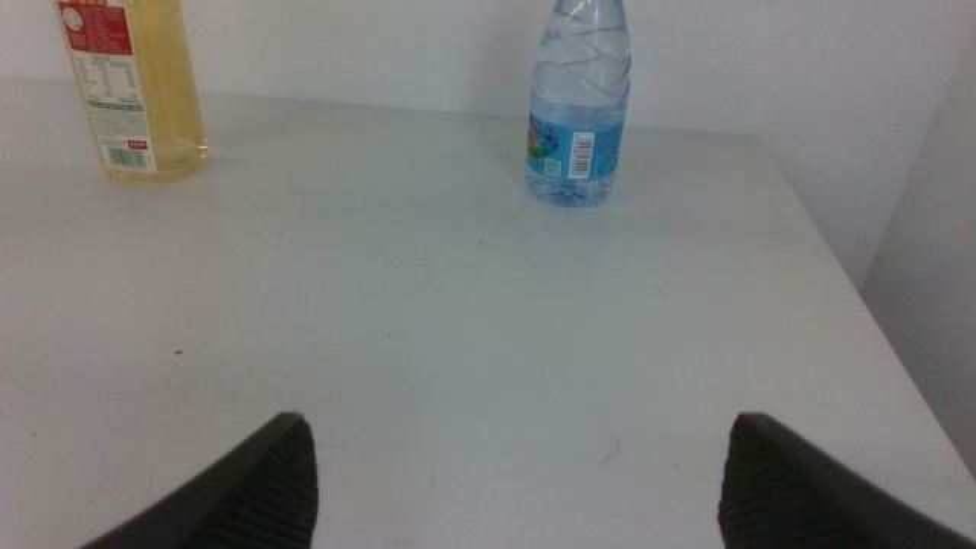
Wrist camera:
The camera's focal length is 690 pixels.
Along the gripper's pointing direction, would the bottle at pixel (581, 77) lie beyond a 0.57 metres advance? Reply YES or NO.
NO.
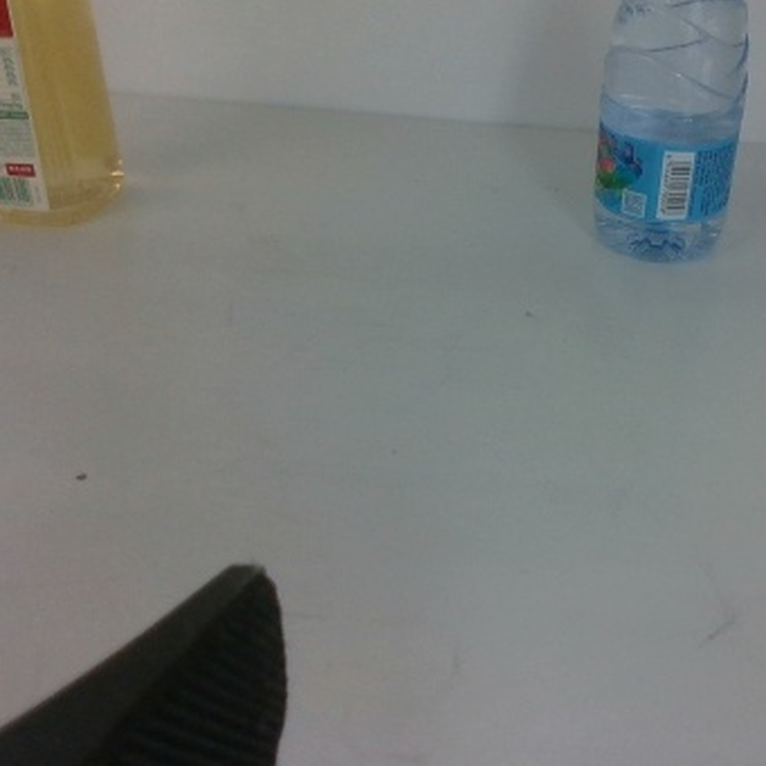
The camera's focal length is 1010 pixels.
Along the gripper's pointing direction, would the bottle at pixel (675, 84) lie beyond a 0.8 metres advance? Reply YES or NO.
NO.
